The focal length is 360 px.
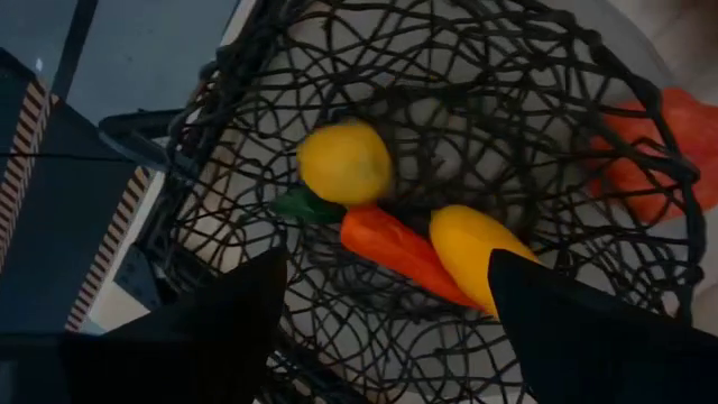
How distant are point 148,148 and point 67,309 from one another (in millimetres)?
1933

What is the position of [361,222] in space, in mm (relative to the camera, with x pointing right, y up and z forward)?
(0, -13, 275)

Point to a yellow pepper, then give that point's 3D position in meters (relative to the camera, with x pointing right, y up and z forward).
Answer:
[477,249], at (0.077, -0.029, 0.242)

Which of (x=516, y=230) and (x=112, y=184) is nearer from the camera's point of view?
(x=516, y=230)

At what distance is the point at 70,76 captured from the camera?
4.300ft

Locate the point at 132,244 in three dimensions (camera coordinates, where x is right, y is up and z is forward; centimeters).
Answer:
(-23.7, -4.0, 37.3)

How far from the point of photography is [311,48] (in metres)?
0.288

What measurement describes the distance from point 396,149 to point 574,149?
0.126 meters

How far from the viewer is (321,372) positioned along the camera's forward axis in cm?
38.1

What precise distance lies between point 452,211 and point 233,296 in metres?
0.199

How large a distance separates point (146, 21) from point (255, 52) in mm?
1173

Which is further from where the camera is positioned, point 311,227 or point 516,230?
point 311,227

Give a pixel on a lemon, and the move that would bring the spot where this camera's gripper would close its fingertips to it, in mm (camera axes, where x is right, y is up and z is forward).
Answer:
[344, 163], offset (-21, 48, 138)

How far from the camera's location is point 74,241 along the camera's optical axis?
1572mm

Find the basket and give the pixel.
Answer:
[449, 67]

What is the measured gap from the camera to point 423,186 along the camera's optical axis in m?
0.296

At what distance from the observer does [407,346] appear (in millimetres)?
348

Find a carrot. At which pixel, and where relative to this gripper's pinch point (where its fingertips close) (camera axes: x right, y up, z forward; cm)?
(395, 249), offset (1.6, -1.5, 16.9)

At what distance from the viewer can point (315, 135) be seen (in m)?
0.258

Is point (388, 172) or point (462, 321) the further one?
point (462, 321)

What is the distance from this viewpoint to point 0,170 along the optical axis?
1.545 m
